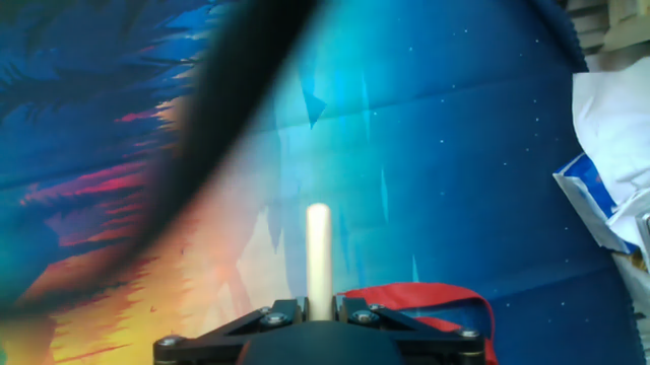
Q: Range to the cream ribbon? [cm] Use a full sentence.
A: I don't see the cream ribbon anywhere in the frame.
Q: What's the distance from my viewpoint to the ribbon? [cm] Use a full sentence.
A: The z-distance from the camera to the ribbon is 45.7 cm.
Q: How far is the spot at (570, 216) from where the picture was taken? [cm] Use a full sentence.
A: From the look of it, the spot at (570, 216) is 47.2 cm from the camera.
